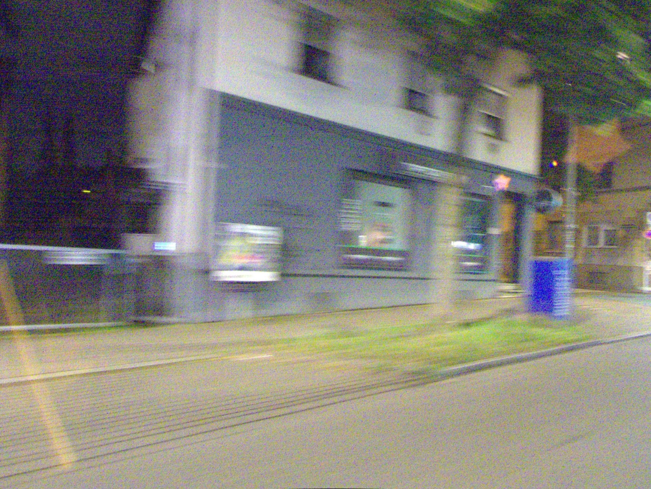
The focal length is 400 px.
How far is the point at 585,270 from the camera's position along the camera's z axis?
72.3ft

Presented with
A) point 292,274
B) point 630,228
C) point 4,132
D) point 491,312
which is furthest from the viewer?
point 4,132

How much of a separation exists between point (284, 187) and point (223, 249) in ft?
6.32

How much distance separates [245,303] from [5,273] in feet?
26.3

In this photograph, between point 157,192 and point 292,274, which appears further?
point 157,192

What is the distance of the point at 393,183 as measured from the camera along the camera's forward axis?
403 inches

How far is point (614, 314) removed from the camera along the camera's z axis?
9496mm

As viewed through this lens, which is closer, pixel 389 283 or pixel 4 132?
pixel 389 283

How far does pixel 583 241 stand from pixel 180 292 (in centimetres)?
2286

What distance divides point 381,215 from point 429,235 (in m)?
1.50

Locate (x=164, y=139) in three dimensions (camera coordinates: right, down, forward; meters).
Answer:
(-3.68, -2.29, 9.29)

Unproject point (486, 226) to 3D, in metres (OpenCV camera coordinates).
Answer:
(4.84, -0.51, 11.91)

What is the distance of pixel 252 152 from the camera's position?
8.07 m

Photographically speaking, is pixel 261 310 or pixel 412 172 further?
pixel 412 172

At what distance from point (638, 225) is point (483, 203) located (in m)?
14.0

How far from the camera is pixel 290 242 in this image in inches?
336

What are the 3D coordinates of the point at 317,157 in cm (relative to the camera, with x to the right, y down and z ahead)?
(-18, -183, 883)

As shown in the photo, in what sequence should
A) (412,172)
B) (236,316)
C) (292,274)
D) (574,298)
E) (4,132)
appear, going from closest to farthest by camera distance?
(236,316), (292,274), (412,172), (574,298), (4,132)

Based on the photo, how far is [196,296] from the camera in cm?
749

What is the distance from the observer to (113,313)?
8239mm

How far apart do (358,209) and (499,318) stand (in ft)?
13.3

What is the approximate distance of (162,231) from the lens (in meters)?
11.1

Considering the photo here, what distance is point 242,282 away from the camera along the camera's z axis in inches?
299
